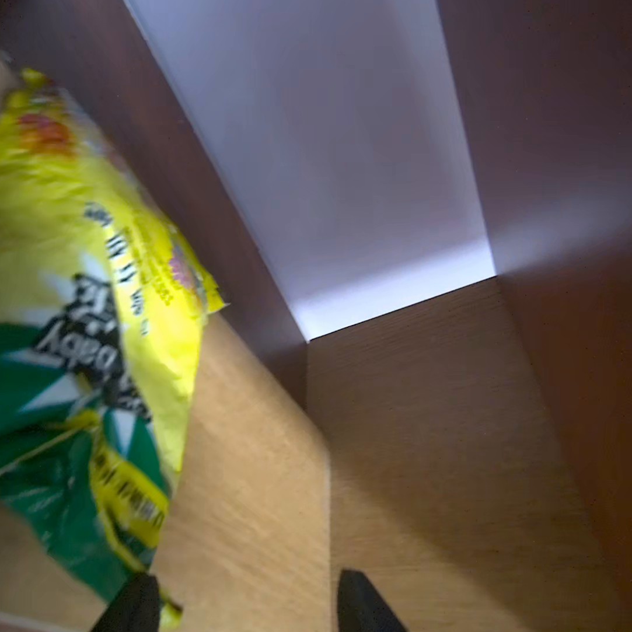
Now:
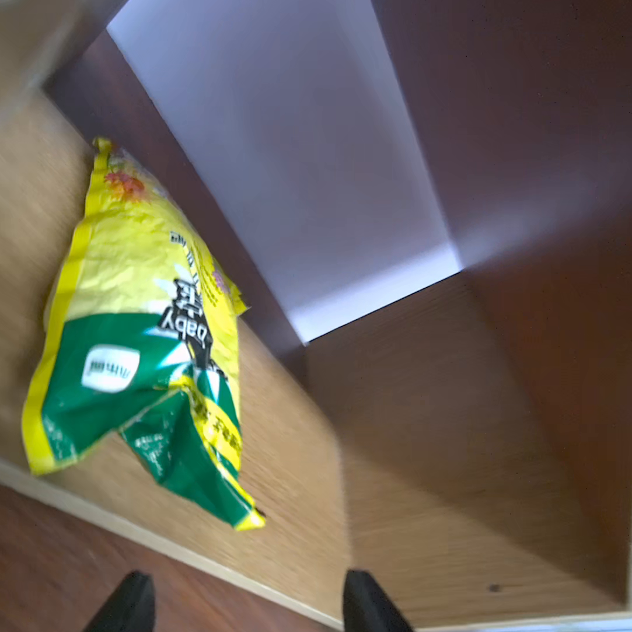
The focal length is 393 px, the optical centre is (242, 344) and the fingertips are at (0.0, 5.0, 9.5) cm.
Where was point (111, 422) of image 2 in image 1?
out of view
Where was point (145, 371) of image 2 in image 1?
out of view
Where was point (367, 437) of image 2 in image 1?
[364, 462]
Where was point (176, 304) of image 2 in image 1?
[69, 314]
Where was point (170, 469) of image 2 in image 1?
[60, 538]
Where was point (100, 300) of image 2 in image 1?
out of view
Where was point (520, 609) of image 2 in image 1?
out of view
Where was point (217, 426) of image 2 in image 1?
[123, 489]
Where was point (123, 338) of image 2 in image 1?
out of view
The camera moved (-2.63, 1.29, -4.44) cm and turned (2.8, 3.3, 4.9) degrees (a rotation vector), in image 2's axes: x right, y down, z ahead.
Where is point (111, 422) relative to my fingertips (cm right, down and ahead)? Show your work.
Match in image 1: out of view, so can't triangulate
Depth by eye: about 11.5 cm
Right of the camera: about -3.8 cm
Down from the camera: about 2.1 cm
Offset = (right, down, depth) - fingertips = (-3.8, 2.1, 11.5) - (0.0, 5.0, 9.5) = (-3.8, -2.9, 2.0) cm
If I closed now, would that point be between the fingertips? no
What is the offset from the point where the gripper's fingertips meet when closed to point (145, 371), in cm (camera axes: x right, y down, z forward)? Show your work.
Match in image 1: out of view, so can't triangulate
Depth by eye: about 12.1 cm
Right of the camera = (x - centre x) * depth / focal length = (145 - 242) * 12.1 / 393 = -3.0 cm
Down from the camera = (y - centre y) * depth / focal length = (371 - 344) * 12.1 / 393 = 0.8 cm
Offset = (right, down, depth) - fingertips = (-3.0, 0.8, 12.1) - (0.0, 5.0, 9.5) = (-3.0, -4.2, 2.6) cm
If I closed now, would that point be between the fingertips? no
